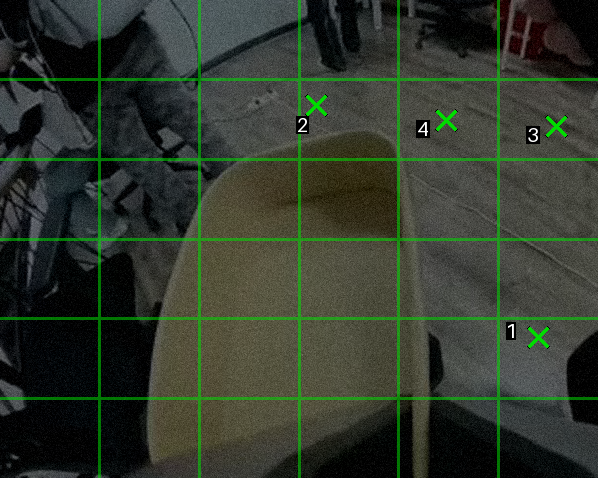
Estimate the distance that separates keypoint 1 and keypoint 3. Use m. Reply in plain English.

Approximately 1.32 m.

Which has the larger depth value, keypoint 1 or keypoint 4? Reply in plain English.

Looks like keypoint 4.

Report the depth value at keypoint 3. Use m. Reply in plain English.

I'd say 1.20 m.

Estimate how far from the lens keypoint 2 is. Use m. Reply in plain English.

Approximately 1.92 m.

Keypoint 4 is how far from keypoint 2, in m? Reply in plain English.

approx 0.87 m

